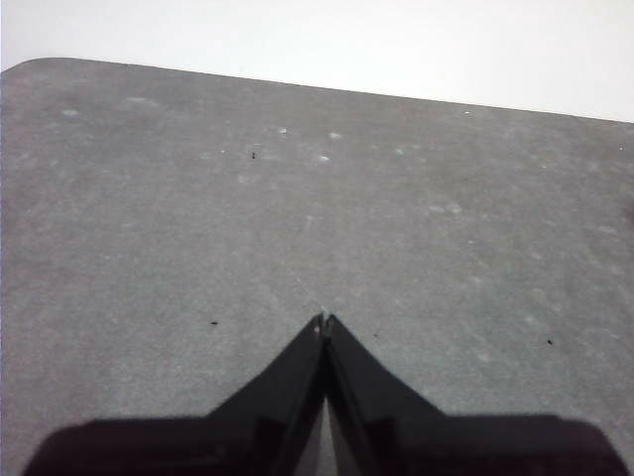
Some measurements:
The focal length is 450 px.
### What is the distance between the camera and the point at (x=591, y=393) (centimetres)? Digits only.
26.9

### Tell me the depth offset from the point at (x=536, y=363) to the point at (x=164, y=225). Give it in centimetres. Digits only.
7.2

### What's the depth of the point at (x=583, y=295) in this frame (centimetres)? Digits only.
34.9

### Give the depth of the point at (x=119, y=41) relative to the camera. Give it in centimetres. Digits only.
67.0

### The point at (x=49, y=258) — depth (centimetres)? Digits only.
30.8

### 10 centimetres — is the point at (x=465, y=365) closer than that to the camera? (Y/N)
N.

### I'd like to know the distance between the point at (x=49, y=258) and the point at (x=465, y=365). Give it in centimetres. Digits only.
28.2

